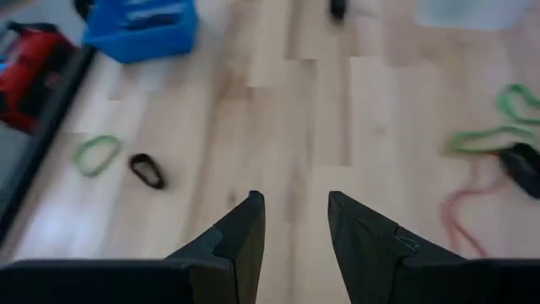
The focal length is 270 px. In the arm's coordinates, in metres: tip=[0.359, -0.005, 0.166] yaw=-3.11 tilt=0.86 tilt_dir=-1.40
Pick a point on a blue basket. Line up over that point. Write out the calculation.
Blue basket: at (132, 46)
Spot straight below the gripper: (313, 260)
Error right in the picture ≈ -0.234 m
Error up in the picture ≈ 0.288 m
Picture right, in the arm's axes = (cos(yaw), sin(yaw)) = (cos(-3.11), sin(-3.11)) = (-1.000, -0.032)
Picture up, in the arm's axes = (-sin(yaw), cos(yaw)) = (0.032, -1.000)
Move = error right × picture right + error up × picture up = -0.234 × (-1.000, -0.032) + 0.288 × (0.032, -1.000) = (0.243, -0.281) m
Target = tip + move = (0.359, -0.005) + (0.243, -0.281) = (0.602, -0.286) m
Length of the move = √(0.243² + (-0.281)²) = 0.371 m
Lined up already (within 0.02 m)? 0.371 ≥ 0.02, so no
